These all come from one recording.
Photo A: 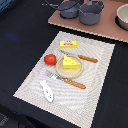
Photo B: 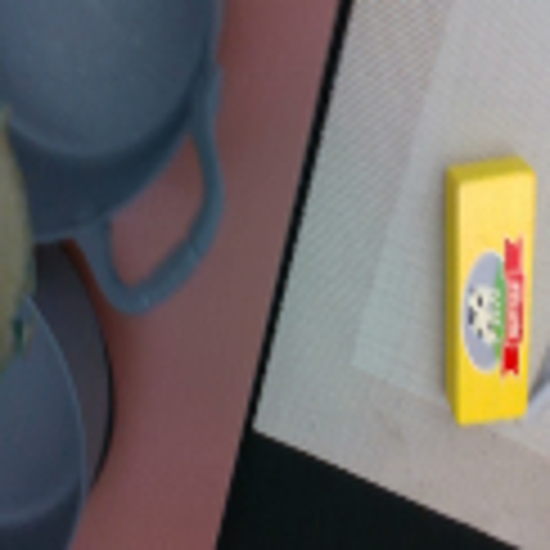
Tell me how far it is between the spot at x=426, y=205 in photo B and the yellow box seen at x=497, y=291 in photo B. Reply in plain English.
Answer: Roughly 4.9 centimetres.
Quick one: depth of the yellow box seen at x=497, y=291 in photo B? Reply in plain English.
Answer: That's 28.4 centimetres.
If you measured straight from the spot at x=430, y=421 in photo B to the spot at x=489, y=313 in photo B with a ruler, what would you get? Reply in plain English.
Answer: Close to 5.9 centimetres.
